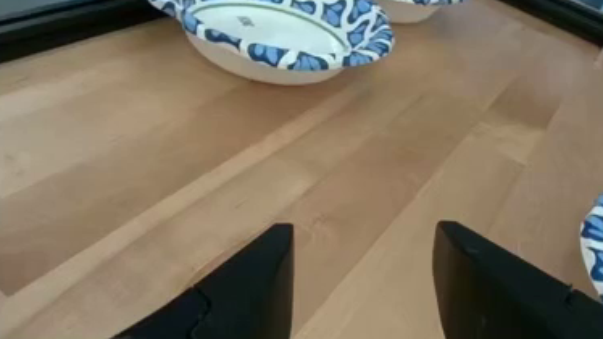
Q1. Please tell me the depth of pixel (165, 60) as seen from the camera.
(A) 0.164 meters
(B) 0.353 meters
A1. B

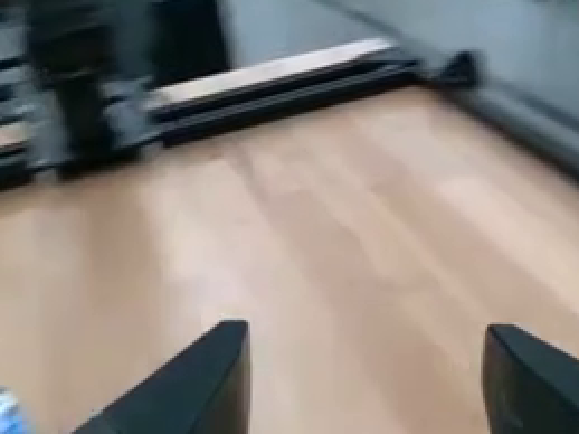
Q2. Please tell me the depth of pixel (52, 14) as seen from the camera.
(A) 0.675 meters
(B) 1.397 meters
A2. A

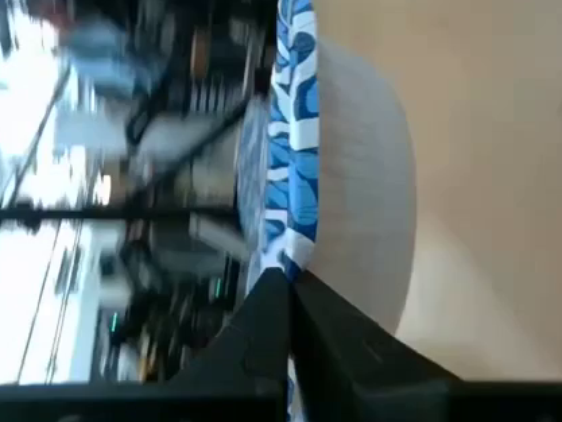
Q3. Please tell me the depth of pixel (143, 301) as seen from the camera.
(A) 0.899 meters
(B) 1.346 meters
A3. A

